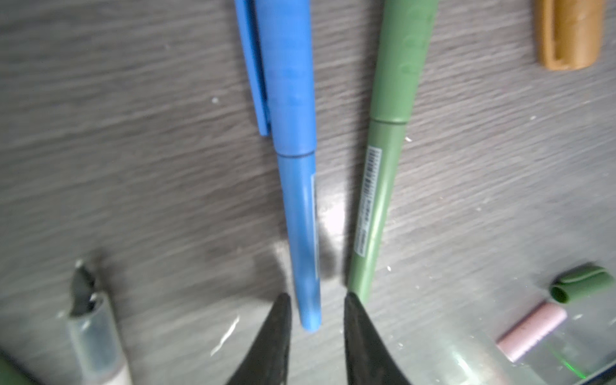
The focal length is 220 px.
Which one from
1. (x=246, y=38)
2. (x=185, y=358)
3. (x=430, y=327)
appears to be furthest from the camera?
(x=430, y=327)

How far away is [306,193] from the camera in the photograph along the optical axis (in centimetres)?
7.0

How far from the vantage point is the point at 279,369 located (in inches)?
3.02

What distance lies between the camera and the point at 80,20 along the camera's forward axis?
50mm

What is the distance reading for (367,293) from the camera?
0.331ft

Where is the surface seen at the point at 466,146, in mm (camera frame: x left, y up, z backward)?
(-70, 19, -91)

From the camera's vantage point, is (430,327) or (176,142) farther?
(430,327)

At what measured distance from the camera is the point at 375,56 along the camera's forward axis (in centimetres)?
6.7

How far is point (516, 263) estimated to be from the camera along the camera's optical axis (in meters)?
0.142

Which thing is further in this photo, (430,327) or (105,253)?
(430,327)

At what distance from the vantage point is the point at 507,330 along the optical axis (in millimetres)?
182

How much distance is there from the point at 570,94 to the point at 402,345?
0.160 metres

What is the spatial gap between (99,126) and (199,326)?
0.079 metres

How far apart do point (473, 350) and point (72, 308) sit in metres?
0.255

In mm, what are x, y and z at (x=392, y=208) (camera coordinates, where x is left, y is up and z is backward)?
(-38, -7, -96)

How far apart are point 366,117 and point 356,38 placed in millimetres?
23

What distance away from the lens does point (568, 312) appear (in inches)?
8.01

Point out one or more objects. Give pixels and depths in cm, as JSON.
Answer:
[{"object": "green pen", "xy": [376, 199], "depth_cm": 7.8}, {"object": "blue pen", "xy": [296, 199], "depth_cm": 7.1}, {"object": "orange-brown cap", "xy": [570, 36], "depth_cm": 7.1}]
